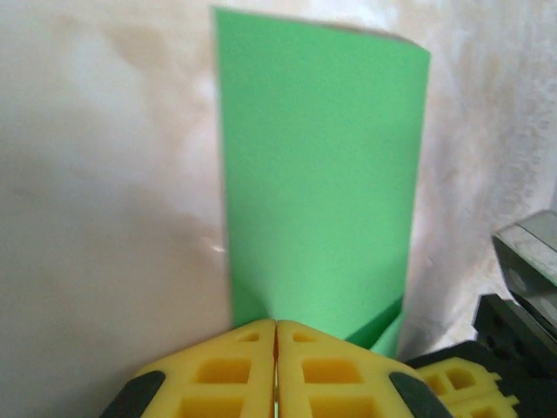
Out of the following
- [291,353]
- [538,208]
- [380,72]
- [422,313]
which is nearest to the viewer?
[291,353]

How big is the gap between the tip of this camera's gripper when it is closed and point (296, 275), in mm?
18

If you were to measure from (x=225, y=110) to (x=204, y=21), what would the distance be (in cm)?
1.7

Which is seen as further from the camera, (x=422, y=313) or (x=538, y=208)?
(x=538, y=208)

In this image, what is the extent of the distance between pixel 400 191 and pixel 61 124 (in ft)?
0.396

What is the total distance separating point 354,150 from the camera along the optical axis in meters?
0.109

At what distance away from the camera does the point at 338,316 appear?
0.122 metres

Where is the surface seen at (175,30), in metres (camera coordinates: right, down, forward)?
(-0.017, -0.033, 0.061)

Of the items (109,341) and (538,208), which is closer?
(109,341)

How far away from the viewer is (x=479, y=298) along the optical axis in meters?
0.186

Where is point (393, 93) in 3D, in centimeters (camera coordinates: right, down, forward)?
(4.2, -4.1, 11.9)

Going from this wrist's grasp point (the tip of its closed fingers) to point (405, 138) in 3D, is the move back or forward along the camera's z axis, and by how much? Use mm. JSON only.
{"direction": "forward", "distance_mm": 38}

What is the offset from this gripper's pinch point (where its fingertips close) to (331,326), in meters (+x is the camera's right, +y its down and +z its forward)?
(0.020, 0.006, 0.027)

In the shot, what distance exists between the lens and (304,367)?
0.069m

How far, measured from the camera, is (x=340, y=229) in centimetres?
11.2

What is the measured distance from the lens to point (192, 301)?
0.076 m

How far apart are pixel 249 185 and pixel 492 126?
0.202m

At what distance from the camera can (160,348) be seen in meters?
0.072

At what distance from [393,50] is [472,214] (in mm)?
148

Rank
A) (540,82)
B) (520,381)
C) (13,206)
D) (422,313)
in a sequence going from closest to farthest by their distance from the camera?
(13,206) < (520,381) < (422,313) < (540,82)

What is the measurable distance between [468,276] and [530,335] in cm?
8.9

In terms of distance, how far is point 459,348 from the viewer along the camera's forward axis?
164mm

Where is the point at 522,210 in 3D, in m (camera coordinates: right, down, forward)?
(0.260, -0.002, 0.352)

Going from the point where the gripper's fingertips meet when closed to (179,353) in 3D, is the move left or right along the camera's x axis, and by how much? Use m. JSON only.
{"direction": "left", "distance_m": 0.020}

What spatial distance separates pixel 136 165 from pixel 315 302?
0.073 m

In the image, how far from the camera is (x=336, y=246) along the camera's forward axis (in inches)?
4.42

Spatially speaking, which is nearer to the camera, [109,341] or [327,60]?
[109,341]
